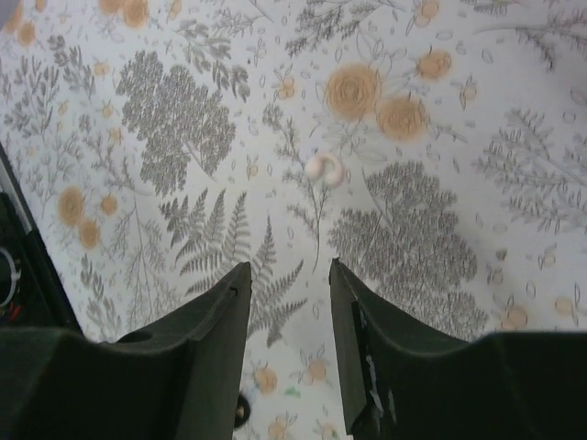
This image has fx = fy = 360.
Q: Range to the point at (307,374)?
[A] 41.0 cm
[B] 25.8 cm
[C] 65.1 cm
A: B
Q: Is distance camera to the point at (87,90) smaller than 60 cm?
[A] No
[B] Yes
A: B
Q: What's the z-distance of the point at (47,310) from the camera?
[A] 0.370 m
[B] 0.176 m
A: A
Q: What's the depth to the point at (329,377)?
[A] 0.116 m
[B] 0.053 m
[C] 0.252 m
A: C
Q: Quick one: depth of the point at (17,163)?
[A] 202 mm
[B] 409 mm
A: B
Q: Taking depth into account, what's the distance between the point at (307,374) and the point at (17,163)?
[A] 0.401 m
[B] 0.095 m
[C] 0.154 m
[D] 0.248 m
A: A
